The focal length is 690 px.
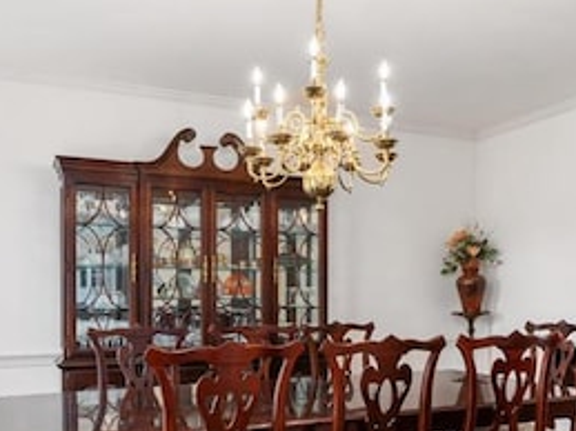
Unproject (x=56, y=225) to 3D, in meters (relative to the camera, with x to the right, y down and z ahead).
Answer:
(-1.45, 0.09, 4.50)

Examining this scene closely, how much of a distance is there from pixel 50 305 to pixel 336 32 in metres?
2.43

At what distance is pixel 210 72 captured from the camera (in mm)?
4455

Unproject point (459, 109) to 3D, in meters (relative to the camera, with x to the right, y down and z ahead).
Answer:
(1.28, -0.76, 5.19)

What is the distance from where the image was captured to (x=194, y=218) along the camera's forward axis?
448cm

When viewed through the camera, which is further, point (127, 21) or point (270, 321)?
point (270, 321)

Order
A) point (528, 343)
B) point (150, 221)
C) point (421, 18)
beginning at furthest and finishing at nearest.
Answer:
point (150, 221) → point (421, 18) → point (528, 343)

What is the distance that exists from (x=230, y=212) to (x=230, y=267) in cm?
36

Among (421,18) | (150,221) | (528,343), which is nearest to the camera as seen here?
(528,343)

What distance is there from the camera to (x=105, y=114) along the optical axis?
15.5 feet

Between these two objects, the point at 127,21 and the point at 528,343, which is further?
the point at 127,21

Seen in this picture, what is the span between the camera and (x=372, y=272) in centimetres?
531

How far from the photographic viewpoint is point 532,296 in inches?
201

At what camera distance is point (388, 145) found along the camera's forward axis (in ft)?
8.82

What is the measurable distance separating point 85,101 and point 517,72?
2.74 meters

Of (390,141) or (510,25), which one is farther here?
(510,25)

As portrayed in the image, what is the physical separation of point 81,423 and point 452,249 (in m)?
3.74

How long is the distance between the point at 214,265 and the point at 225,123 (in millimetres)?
1121

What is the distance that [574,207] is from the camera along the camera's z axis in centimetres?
482

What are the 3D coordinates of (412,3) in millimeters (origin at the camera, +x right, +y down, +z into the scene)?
(600, -985, 3400)

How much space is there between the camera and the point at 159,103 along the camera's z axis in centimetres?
487

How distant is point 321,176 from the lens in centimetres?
278

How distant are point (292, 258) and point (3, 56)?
210cm
